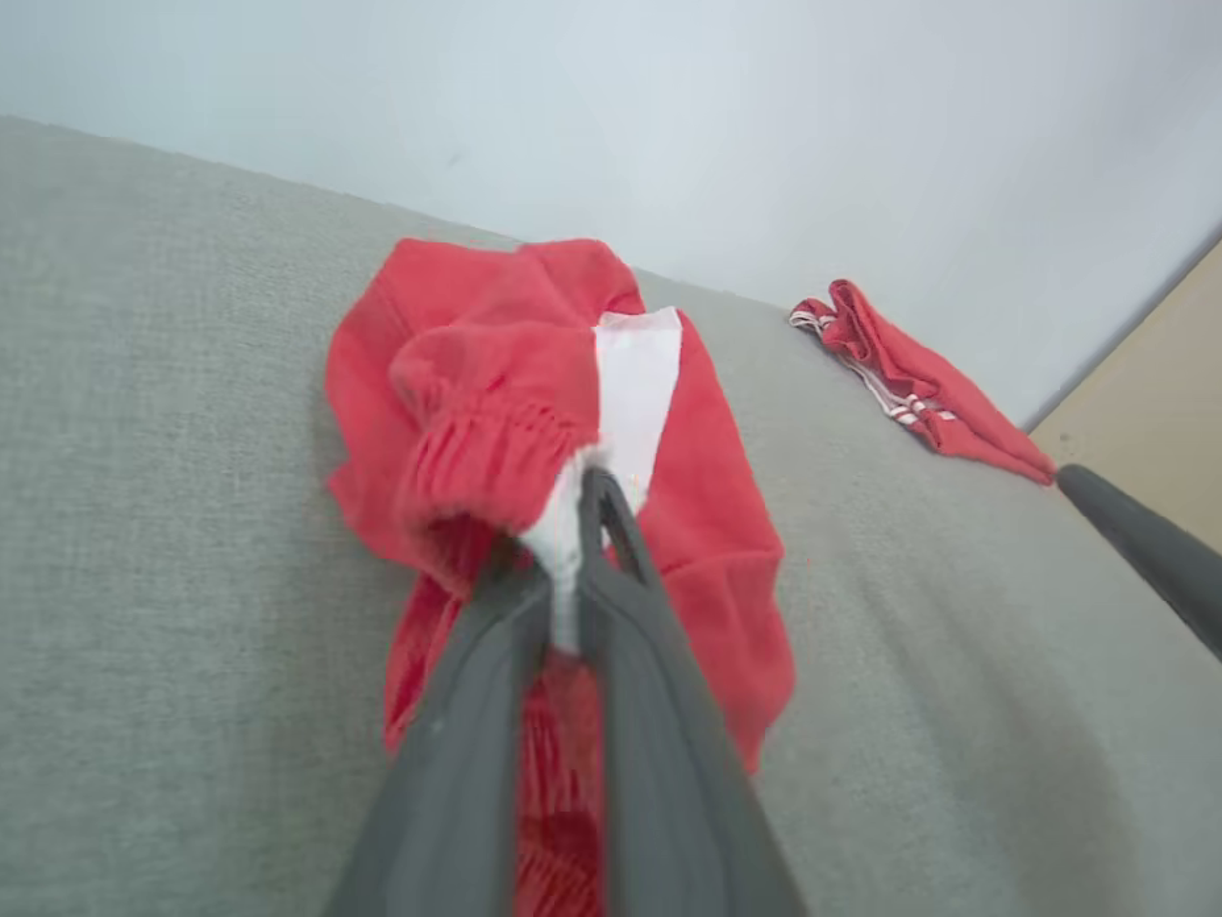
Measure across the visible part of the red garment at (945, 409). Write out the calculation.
True span ~ 23.0 cm
Endpoints: (810, 299), (1028, 478)
Span in the image = sqrt((1028 - 810)**2 + (478 - 299)**2) = 282 px
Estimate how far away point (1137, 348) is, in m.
1.076
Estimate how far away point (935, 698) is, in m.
0.253
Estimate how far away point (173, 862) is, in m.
0.119
